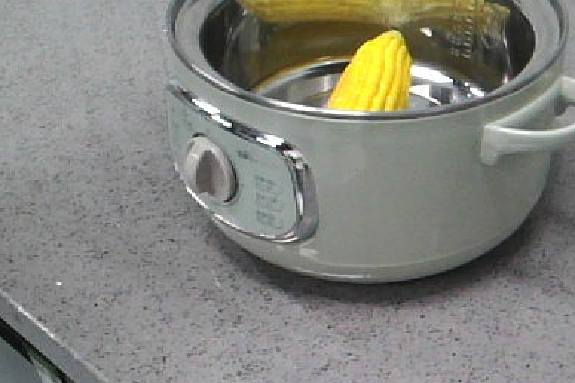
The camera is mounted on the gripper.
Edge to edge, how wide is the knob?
My estimate is 1.3 inches.

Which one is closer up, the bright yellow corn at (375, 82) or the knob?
The knob, it seems.

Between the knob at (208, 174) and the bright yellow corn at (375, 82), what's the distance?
Roughly 5.3 inches in a straight line.

